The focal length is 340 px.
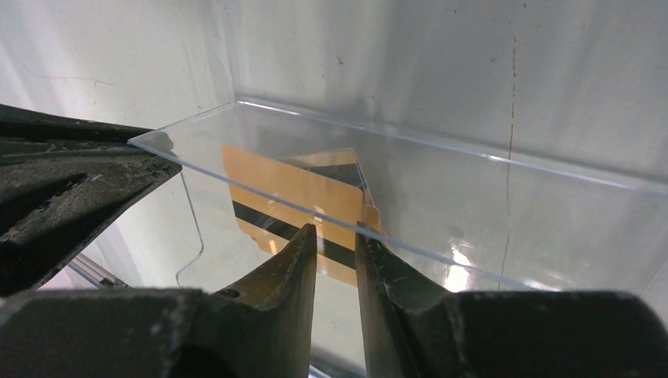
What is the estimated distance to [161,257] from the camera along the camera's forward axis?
35.8 centimetres

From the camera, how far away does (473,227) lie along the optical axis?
0.471ft

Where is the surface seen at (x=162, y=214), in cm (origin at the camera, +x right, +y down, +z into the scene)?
(-15.7, 2.2, 30.4)

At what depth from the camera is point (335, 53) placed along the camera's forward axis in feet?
0.455

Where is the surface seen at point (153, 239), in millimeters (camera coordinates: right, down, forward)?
(-189, 50, 346)

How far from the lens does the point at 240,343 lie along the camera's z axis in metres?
0.041

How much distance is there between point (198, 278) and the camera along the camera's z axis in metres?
0.330

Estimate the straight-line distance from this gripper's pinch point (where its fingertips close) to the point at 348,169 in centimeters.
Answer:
2.9

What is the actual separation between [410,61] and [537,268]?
0.319 feet

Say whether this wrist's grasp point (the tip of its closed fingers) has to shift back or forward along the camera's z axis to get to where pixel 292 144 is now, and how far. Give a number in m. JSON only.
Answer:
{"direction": "forward", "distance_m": 0.027}

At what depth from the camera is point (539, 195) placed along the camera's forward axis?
12.3 cm

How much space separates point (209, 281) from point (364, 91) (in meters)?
0.255

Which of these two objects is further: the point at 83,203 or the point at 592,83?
the point at 83,203

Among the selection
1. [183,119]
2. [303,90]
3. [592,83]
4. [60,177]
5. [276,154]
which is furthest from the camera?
[183,119]

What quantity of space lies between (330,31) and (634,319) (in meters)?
0.132

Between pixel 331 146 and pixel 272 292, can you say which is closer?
pixel 272 292

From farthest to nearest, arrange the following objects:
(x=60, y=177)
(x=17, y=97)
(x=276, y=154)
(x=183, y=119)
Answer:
(x=17, y=97)
(x=183, y=119)
(x=276, y=154)
(x=60, y=177)

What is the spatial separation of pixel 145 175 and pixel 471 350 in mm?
150

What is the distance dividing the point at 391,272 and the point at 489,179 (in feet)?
0.214

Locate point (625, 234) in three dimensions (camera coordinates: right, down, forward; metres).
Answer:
(0.098, 0.015, 0.114)

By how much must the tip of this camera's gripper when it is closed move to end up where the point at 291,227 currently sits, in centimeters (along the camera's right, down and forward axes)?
(-2.4, 0.3, 3.5)

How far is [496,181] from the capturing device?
0.423 ft

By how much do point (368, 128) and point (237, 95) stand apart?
0.078 m

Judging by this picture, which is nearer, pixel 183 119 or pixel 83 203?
pixel 83 203

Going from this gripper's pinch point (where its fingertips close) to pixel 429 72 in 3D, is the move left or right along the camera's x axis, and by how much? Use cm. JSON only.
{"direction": "right", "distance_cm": 3.4}

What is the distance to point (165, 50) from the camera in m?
0.194

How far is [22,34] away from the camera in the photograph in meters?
0.279
